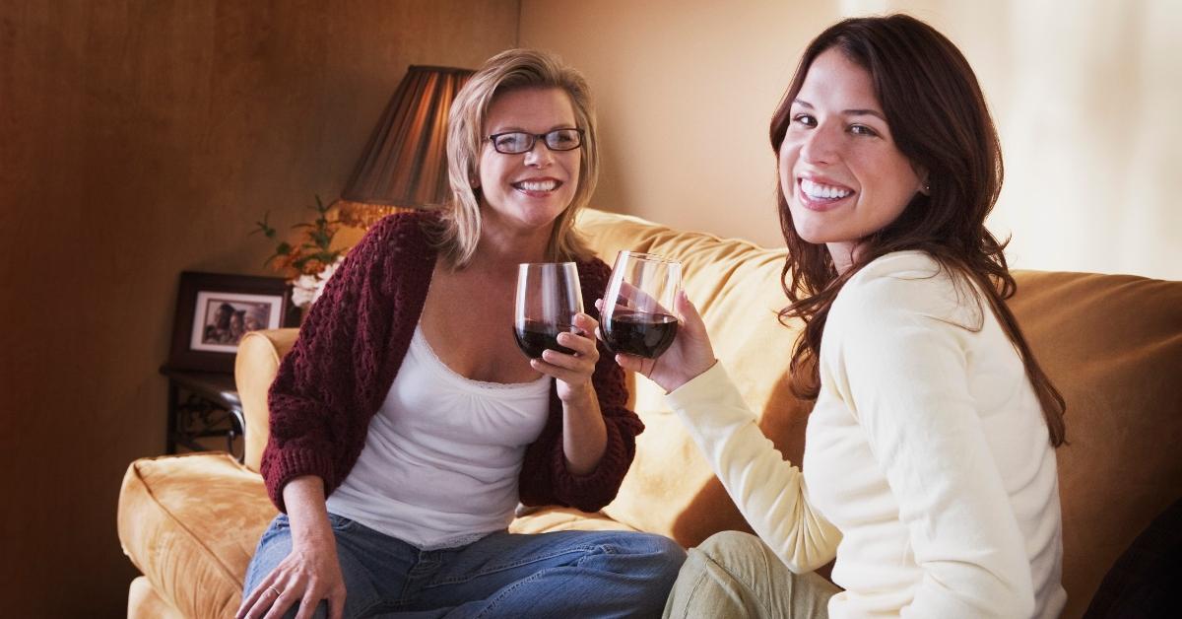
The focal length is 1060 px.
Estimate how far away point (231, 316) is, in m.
2.83
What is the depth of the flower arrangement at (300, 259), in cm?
276.0
